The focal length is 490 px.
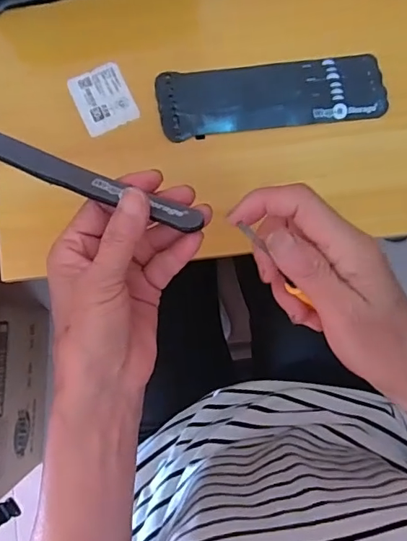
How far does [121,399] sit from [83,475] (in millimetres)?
46

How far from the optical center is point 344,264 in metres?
0.241

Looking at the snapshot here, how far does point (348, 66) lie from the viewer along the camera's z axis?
44.3 centimetres

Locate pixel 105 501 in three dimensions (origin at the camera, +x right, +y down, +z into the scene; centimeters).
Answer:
(-5.6, 13.3, 28.2)

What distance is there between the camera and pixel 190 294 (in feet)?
1.821

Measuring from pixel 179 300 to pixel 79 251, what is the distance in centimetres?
28.3

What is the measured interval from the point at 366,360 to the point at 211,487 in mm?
154

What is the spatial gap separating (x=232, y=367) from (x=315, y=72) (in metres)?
0.330

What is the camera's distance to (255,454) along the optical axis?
0.370 meters

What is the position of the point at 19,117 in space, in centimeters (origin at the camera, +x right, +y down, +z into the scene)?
(-18.7, -15.6, 49.4)

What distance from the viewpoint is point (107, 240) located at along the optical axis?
0.253m

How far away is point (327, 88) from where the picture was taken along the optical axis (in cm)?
44.1

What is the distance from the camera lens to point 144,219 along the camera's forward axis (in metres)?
0.251

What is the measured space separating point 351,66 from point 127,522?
41.1 cm

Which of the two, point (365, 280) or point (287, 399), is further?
point (287, 399)

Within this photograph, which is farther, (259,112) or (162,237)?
(259,112)

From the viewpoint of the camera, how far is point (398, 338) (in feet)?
0.783

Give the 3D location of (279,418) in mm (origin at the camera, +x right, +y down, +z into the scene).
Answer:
(65, 127, 425)

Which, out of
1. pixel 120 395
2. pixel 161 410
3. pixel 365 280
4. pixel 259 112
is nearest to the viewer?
pixel 365 280

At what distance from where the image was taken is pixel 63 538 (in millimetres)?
277

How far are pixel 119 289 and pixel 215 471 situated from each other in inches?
6.96

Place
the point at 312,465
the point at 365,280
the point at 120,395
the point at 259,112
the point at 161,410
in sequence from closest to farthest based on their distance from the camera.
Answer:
the point at 365,280 → the point at 120,395 → the point at 312,465 → the point at 259,112 → the point at 161,410
